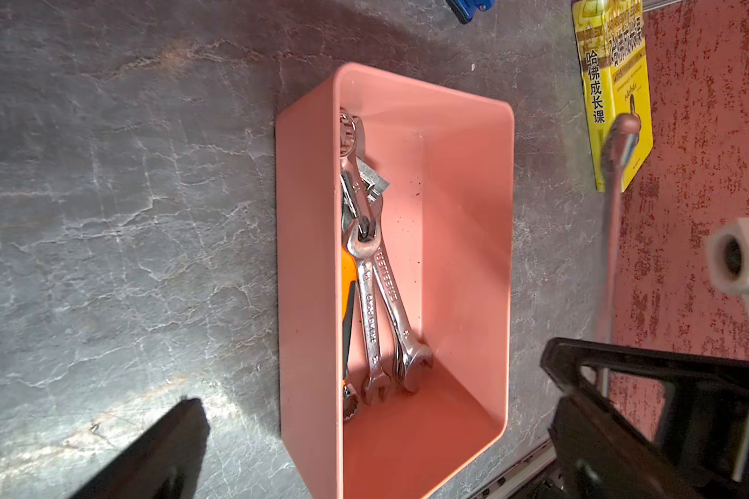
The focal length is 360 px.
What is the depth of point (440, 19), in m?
0.337
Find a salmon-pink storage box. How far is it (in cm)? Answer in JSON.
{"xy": [371, 463], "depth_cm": 24.4}
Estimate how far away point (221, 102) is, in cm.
21.6
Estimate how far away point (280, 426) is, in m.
0.246
